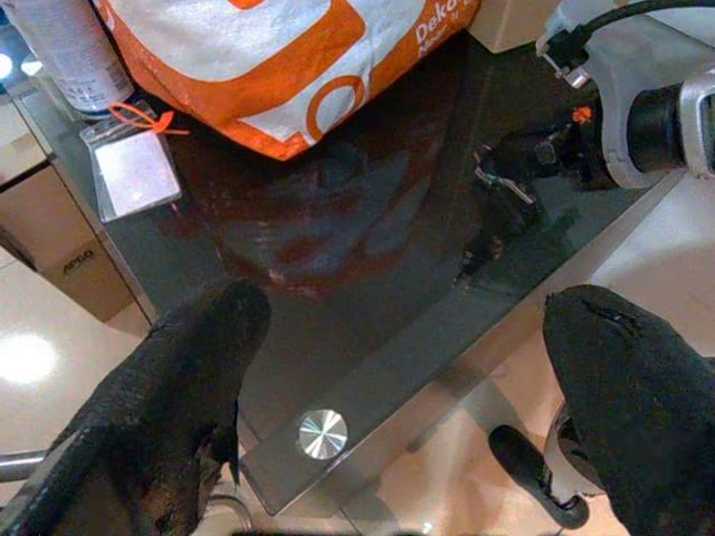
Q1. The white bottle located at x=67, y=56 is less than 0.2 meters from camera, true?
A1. no

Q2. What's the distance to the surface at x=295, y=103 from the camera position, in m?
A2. 0.321 meters

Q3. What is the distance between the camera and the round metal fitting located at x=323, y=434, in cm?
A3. 27.0 centimeters

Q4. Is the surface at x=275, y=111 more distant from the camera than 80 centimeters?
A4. no

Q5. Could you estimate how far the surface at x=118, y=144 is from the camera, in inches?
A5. 14.4 inches

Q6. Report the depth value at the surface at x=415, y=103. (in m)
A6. 0.399 meters

